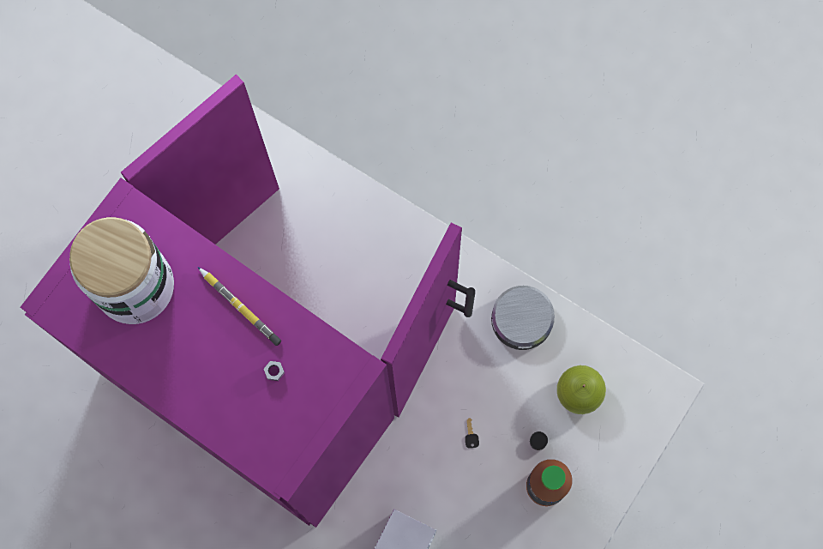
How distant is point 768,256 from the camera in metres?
3.154

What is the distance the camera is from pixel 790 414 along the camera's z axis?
3.087 meters

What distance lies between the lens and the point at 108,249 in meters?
1.620

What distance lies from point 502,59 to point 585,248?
42.5 centimetres

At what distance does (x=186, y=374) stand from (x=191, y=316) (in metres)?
0.064

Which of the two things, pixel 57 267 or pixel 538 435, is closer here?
pixel 57 267

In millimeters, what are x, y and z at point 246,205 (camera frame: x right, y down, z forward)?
(-226, -95, 2195)

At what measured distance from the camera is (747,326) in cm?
312.5

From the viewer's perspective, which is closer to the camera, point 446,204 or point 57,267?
point 57,267

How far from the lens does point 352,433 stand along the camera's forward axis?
1855 millimetres

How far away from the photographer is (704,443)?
3076mm

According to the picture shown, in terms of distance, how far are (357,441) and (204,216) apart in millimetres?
377

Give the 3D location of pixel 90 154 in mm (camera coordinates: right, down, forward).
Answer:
(-454, -169, 2266)

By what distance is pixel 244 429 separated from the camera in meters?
1.726

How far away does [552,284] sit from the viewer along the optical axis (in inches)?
123.87

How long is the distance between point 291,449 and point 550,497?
46.9 cm

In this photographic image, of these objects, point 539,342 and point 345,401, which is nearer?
point 345,401
